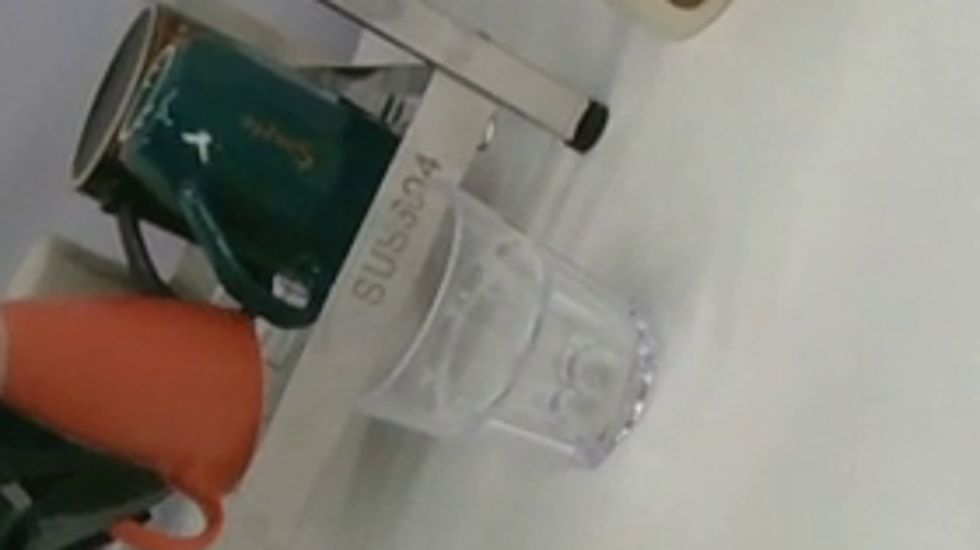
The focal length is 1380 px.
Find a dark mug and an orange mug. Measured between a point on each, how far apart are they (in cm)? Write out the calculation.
Dark mug: pixel (218, 148), depth ≈ 56.4 cm
Orange mug: pixel (148, 383), depth ≈ 55.6 cm
Offset across the image ≈ 10.0 cm
Depth offset = 56.4 - 55.6 = 0.8 cm
Straight-line distance = √(offset across the image² + depth offset²) = √(10.0² + 0.8²) = 10.0 cm
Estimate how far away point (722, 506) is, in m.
0.41
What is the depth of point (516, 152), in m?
0.65
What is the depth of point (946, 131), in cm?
39.2
